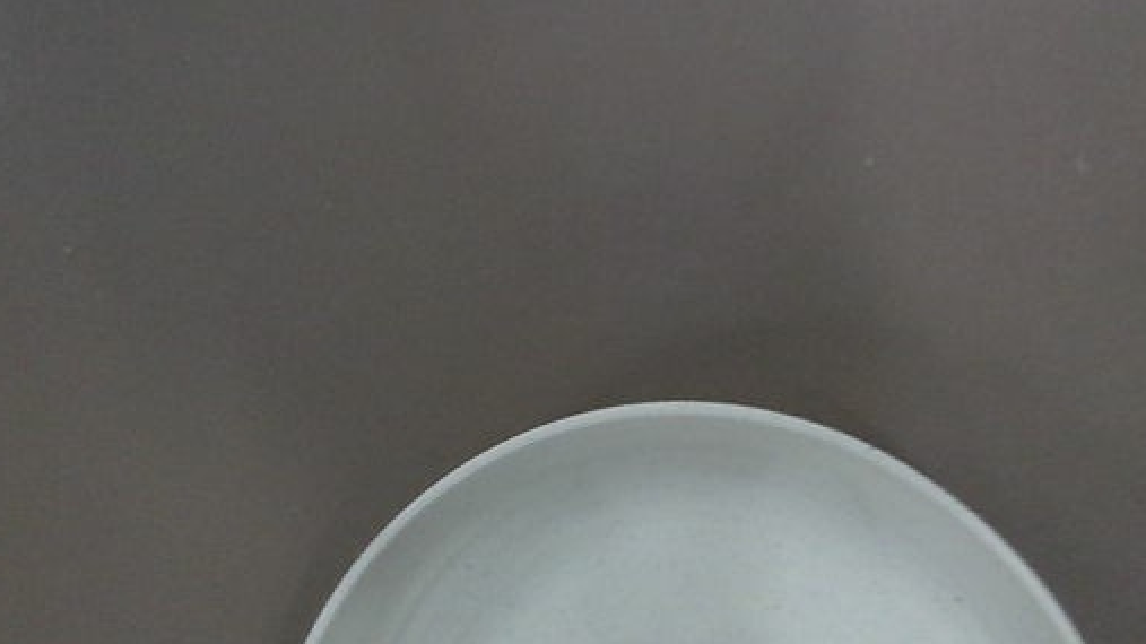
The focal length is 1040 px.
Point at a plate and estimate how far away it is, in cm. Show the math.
Position in the image: (738, 563)
Endpoints: (333, 596), (1049, 596)
Size in the image = 1049 - 333 = 716 px
Physical size ≈ 16.2 cm
Depth = focal length · physical size / size in the image = 1040 · 16.2 / 716 = 23.5 cm
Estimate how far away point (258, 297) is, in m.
0.29
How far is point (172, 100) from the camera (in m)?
0.30
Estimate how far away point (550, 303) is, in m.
0.28
